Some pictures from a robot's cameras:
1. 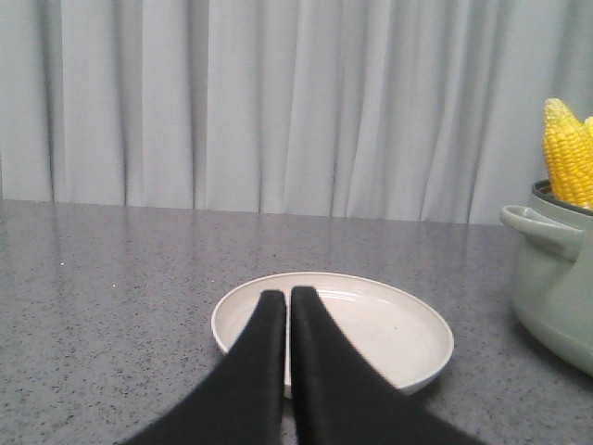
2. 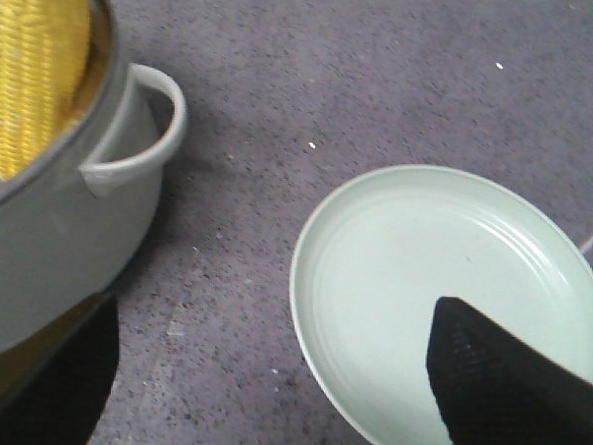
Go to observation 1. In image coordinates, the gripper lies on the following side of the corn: left.
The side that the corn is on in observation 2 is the left.
